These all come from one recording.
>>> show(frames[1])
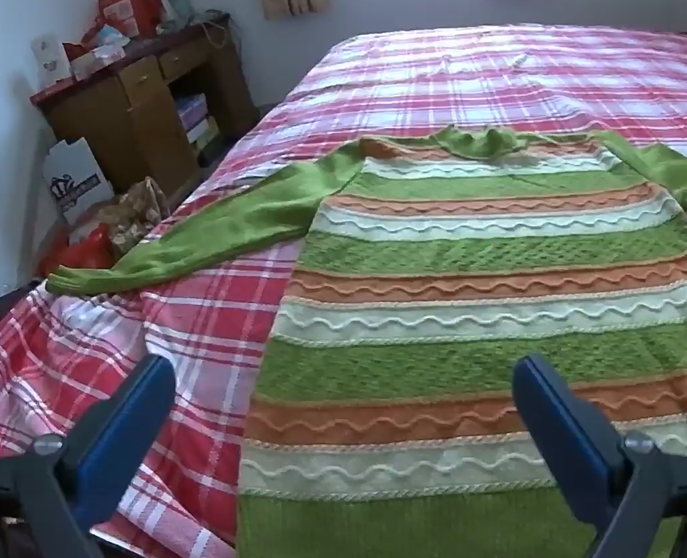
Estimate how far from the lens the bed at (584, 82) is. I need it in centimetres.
about 62.0 centimeters
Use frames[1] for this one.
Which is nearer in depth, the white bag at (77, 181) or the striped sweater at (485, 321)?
the striped sweater
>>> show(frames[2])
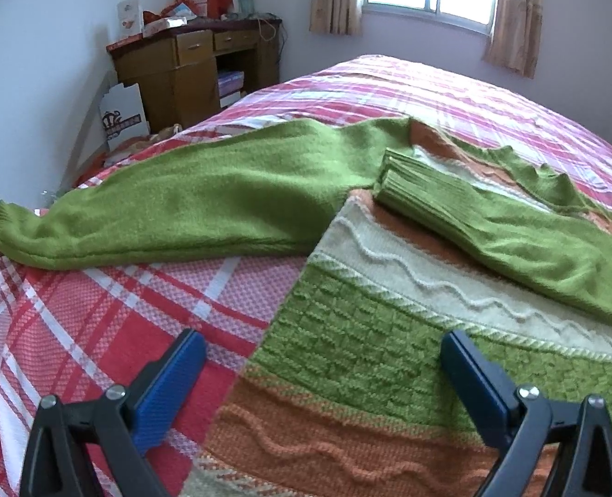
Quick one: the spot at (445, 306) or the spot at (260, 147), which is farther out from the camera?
the spot at (260, 147)
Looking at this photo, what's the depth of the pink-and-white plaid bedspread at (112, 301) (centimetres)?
about 11.2 centimeters
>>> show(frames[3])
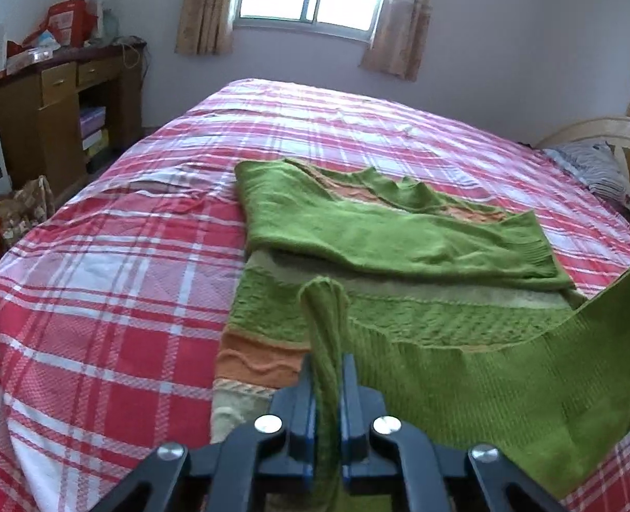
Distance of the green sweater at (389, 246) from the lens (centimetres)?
about 27.2 centimeters
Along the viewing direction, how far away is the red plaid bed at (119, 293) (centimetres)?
about 18.6 centimeters
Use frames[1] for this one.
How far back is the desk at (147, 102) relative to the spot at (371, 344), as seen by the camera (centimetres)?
about 112.6 centimeters
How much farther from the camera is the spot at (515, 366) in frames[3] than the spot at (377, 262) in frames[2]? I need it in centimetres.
6.6 centimeters
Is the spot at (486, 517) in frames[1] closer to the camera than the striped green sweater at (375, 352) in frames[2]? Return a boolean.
false
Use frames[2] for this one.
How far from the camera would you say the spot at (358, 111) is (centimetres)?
about 29.5 centimeters
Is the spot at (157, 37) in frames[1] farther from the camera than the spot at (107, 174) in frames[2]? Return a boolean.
true
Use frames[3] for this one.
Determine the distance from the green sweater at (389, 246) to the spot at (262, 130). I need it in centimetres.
about 35.9 centimeters
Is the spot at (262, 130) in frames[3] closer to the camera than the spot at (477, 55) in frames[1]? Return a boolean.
true
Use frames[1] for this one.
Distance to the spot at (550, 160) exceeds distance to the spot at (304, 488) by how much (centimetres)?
about 19.1 centimeters
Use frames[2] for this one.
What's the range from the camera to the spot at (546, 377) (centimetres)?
about 8.0 centimeters
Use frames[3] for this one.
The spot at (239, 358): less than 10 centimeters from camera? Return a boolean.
false
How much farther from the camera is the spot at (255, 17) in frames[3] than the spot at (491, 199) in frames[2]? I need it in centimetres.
139.5 centimeters
